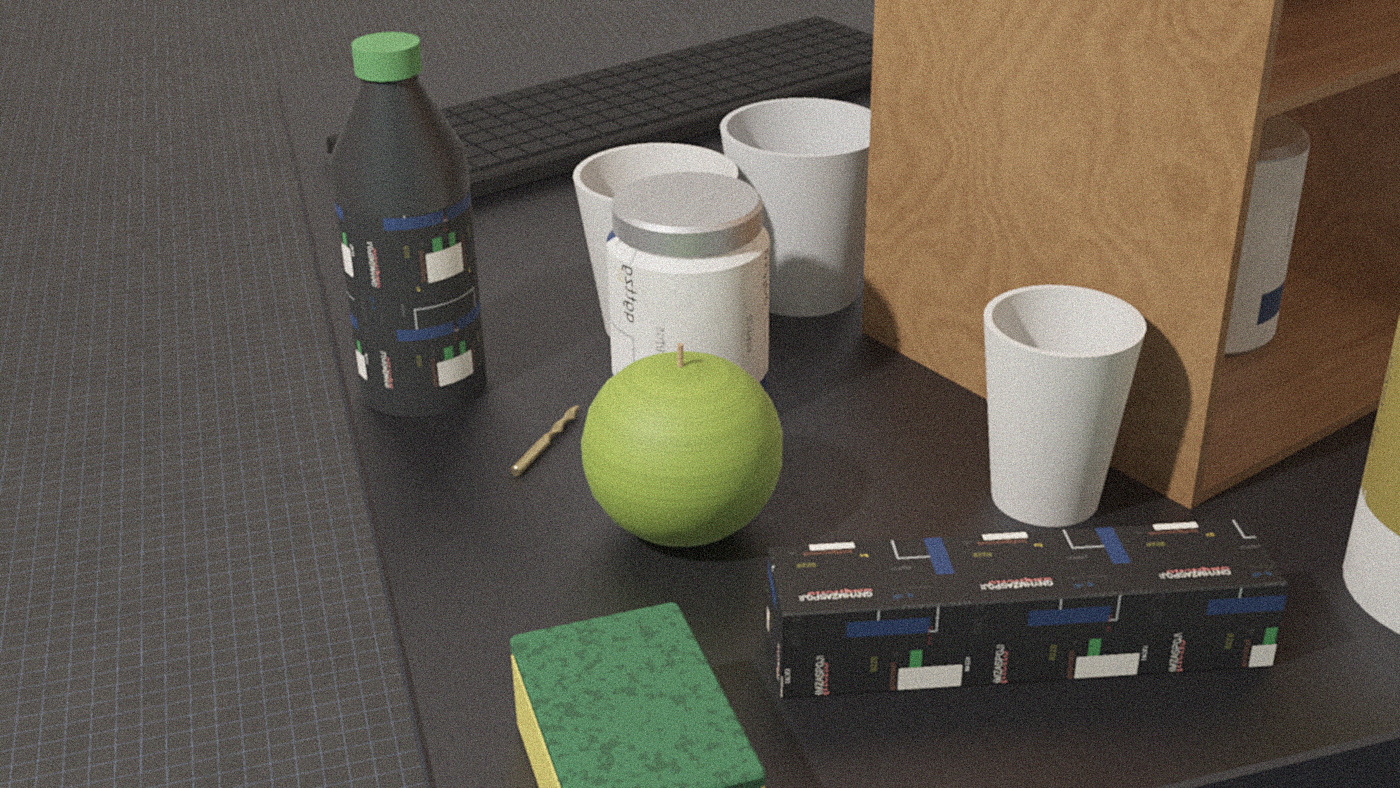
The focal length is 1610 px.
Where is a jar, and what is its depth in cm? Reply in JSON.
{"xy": [689, 270], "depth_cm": 70.6}
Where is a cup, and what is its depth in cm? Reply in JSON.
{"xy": [806, 196], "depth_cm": 81.7}
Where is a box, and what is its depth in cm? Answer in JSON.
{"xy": [1021, 607], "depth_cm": 58.1}
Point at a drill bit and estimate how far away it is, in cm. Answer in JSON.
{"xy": [542, 443], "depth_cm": 74.3}
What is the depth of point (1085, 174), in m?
0.687
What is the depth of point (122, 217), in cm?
276.3
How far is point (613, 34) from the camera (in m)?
3.640
